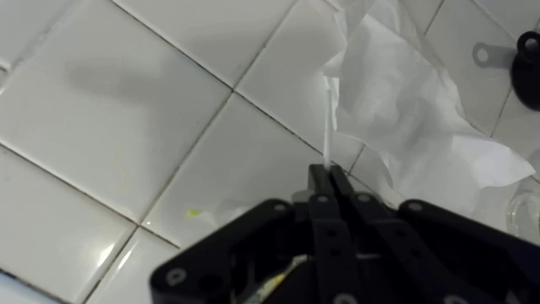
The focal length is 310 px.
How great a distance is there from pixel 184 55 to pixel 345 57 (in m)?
0.123

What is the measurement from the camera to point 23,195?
0.588 feet

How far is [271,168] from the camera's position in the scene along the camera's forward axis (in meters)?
0.226

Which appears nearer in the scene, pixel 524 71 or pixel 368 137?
pixel 368 137

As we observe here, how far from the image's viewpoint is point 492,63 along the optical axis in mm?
307

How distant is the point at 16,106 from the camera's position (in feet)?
0.598

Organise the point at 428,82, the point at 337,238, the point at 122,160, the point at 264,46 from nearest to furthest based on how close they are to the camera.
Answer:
the point at 337,238
the point at 122,160
the point at 264,46
the point at 428,82

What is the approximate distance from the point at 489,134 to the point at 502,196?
61 mm

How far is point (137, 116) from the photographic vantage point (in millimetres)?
202

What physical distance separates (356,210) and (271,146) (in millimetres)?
115

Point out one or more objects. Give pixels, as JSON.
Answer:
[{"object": "knife", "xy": [327, 131]}]

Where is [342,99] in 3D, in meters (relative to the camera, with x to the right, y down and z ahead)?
(0.054, -0.041, 0.235)

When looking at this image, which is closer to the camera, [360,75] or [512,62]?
[360,75]

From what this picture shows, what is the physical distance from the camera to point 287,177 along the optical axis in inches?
9.03

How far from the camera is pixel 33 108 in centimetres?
18.5

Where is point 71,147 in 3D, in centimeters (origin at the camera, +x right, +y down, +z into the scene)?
(-12.2, -0.3, 18.9)

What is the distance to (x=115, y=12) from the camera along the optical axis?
0.204 meters

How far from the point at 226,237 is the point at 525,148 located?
1.127ft
